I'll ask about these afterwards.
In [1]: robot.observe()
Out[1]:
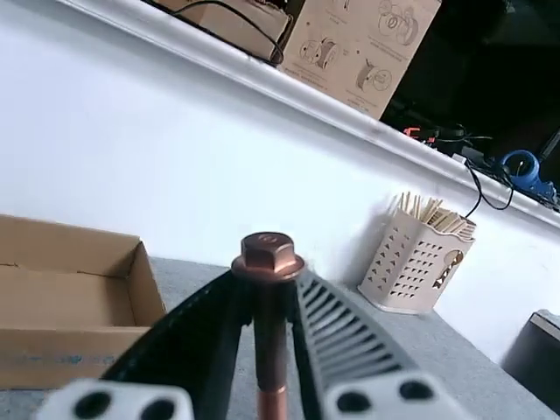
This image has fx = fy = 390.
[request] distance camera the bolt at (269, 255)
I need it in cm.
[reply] Around 11.4 centimeters.
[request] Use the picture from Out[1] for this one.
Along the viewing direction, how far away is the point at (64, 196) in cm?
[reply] Around 41.9 centimeters.
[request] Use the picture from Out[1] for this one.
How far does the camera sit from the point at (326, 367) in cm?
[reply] Around 8.3 centimeters.
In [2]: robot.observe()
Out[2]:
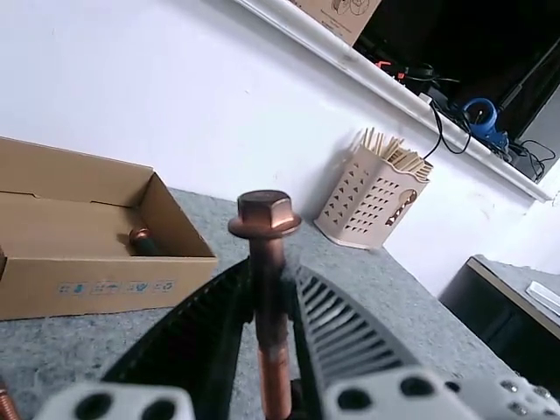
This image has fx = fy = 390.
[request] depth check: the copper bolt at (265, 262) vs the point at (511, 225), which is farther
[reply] The point at (511, 225).
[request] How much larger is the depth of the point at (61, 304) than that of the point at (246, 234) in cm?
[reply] Around 14.9 centimeters.
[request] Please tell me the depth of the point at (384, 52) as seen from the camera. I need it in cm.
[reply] Around 78.2 centimeters.
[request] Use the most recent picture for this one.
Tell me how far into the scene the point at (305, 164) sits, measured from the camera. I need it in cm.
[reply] Around 64.7 centimeters.
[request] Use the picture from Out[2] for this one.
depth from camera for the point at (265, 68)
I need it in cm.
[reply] Around 51.1 centimeters.
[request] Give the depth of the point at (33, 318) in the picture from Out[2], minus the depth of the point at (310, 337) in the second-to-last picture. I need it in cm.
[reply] 15.7 centimeters.
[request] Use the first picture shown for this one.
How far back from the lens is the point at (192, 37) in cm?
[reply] Around 39.4 centimeters.
